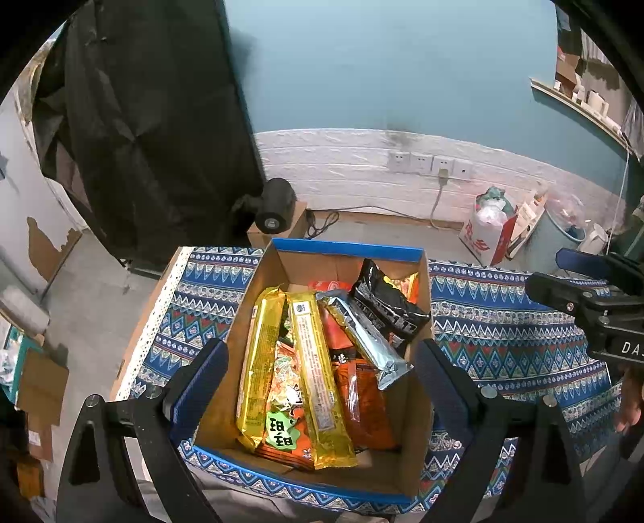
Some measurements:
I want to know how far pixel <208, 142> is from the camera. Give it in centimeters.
Somewhere near 59 centimeters.

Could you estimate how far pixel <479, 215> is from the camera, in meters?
Around 0.71 meters.

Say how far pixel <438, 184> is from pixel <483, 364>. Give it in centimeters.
About 76 centimeters, straight-line.

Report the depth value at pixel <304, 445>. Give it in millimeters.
I'd say 245 millimeters.

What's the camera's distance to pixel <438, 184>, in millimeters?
That's 845 millimeters.

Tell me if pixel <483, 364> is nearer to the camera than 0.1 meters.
Nope

